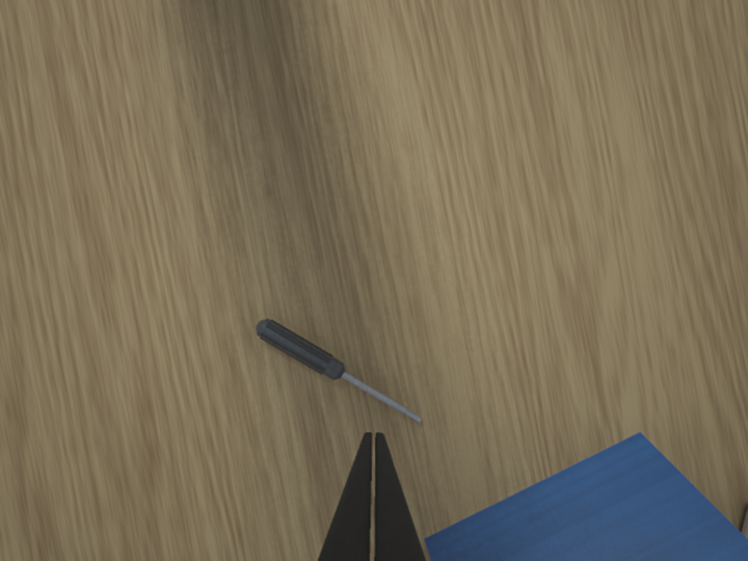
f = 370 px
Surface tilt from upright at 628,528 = 36°
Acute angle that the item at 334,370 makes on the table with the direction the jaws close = 30°
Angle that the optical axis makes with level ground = 89°
